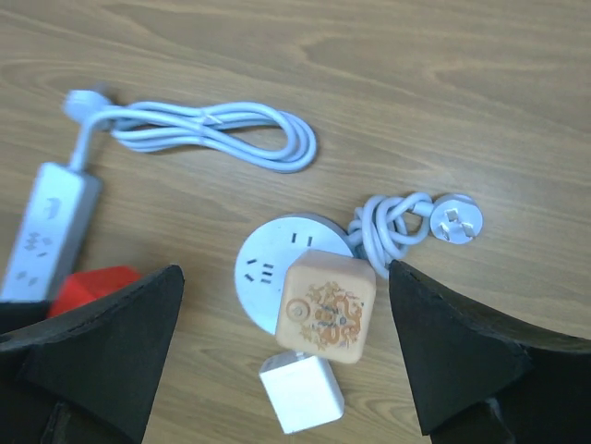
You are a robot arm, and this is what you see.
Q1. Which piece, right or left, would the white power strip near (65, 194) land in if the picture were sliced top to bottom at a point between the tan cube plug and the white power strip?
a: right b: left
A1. b

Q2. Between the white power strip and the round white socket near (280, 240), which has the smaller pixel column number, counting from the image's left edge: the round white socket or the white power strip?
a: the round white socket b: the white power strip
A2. b

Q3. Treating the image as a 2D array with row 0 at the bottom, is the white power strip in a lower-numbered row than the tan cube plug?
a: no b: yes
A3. a

